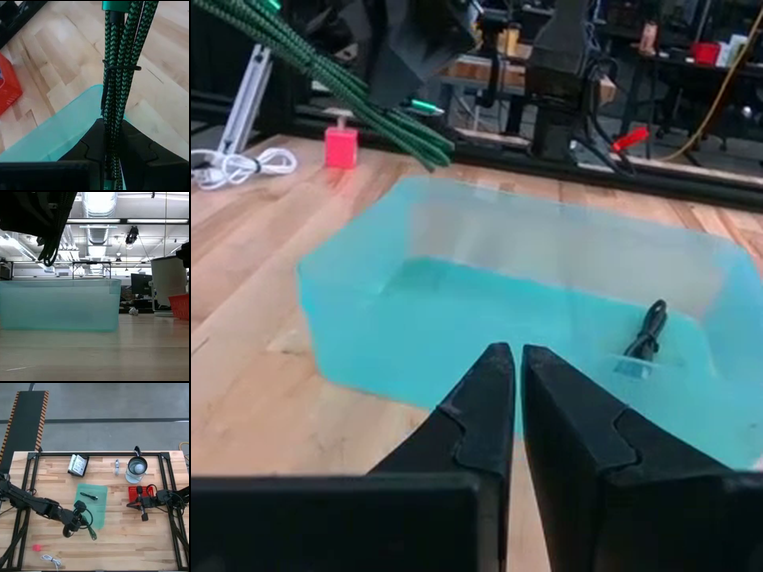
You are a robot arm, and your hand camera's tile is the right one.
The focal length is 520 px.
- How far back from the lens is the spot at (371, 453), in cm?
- Roughly 24.8 centimetres.
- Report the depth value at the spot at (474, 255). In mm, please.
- I'd estimate 433 millimetres.
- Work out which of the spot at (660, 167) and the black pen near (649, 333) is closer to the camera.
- The black pen near (649, 333) is closer.
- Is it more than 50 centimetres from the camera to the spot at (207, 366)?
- No
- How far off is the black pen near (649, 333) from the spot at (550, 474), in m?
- Roughly 0.295 metres in a straight line.
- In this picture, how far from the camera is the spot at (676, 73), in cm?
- That's 357.4 centimetres.
